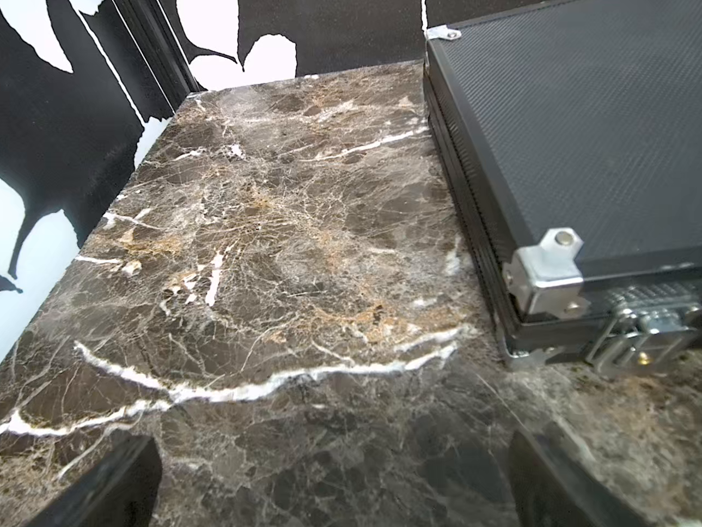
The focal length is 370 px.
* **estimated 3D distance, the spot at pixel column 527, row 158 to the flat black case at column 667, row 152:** 5.0 centimetres
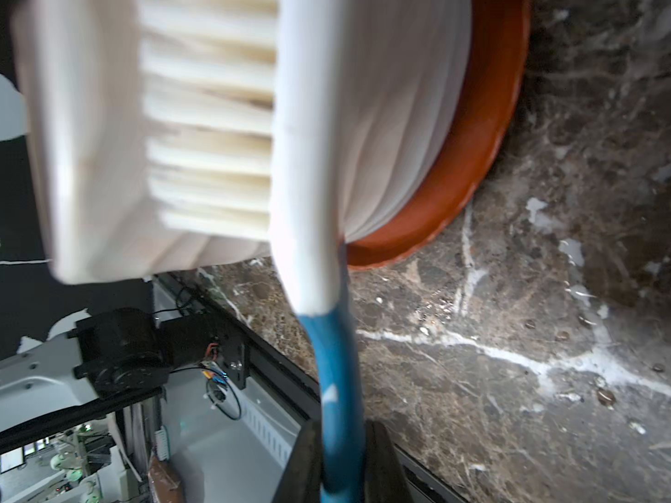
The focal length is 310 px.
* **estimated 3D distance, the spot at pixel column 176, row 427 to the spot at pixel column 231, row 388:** 35.3 centimetres
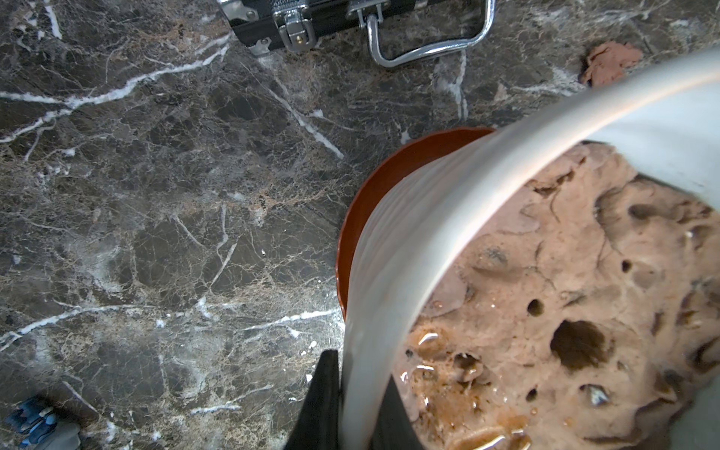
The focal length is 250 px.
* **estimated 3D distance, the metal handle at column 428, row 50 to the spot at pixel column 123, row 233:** 30.5 centimetres
